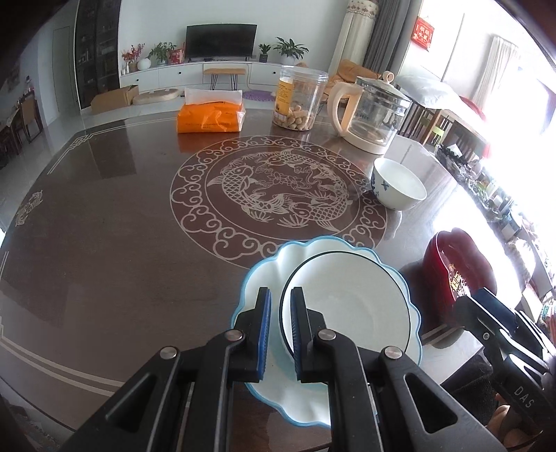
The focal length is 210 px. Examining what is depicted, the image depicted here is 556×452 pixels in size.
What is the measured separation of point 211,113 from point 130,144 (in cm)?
19.5

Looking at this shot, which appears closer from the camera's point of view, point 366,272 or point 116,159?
point 366,272

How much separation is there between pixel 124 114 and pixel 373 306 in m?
2.681

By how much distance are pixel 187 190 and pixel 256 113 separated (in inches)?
13.93

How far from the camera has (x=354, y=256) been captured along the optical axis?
179 mm

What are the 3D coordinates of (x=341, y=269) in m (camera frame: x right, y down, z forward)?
(0.051, 0.026, 0.177)

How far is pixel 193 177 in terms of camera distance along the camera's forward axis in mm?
310

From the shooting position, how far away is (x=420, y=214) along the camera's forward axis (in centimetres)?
36.7

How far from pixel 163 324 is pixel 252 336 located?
0.482 ft

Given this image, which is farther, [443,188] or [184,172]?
[443,188]

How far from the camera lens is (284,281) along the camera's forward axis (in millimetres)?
185

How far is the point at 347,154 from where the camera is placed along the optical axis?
44.4 centimetres

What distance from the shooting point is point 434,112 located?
1323mm

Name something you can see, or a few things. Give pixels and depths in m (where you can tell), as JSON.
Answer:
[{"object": "glass kettle", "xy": [372, 111]}, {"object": "orange tissue pack", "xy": [210, 118], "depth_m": 0.382}, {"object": "round dark table", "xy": [104, 243], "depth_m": 0.212}]

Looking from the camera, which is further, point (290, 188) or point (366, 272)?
point (290, 188)

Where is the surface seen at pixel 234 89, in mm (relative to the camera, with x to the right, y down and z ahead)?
(-569, -1820, 2101)

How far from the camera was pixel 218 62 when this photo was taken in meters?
1.792

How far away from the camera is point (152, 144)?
35.8cm
